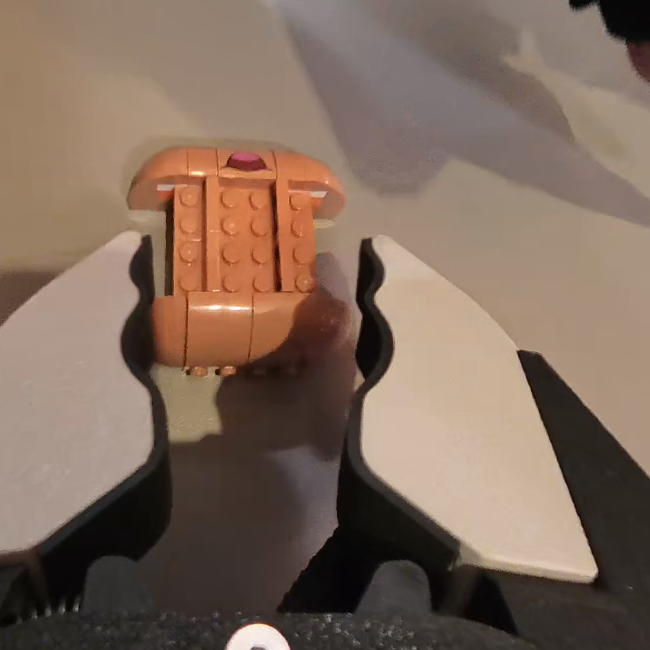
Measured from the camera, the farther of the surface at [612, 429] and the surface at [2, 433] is the surface at [612, 429].
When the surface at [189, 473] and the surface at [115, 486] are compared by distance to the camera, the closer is the surface at [115, 486].
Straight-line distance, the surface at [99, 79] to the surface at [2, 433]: 0.13 metres.
